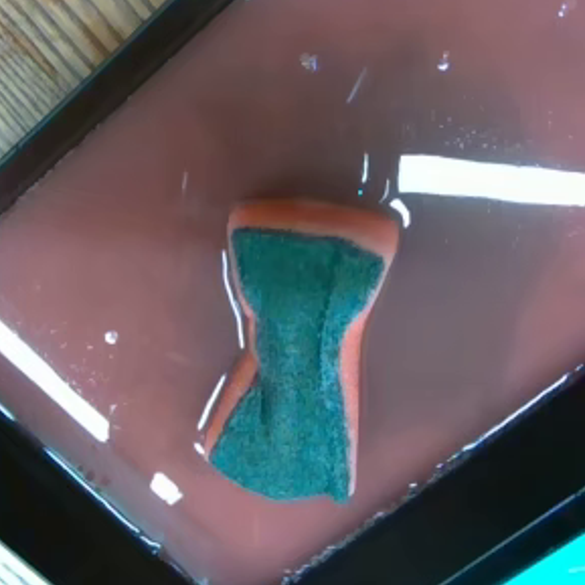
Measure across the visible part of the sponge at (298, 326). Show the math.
Actual size: about 9.9 cm
Endpoints: (273, 500), (318, 200)
Size in the image = sqrt((318 - 273)^2 + (500 - 200)^2) = 303 px
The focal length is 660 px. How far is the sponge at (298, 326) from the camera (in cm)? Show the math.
Depth = focal length * actual size / size in the image = 660 * 9.9 / 303 = 21.6 cm
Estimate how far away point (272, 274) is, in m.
0.195
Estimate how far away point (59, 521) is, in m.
0.229
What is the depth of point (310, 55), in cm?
20.4
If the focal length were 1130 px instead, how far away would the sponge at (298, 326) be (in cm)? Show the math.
Depth = focal length * actual size / size in the image = 1130 * 9.9 / 303 = 36.9 cm
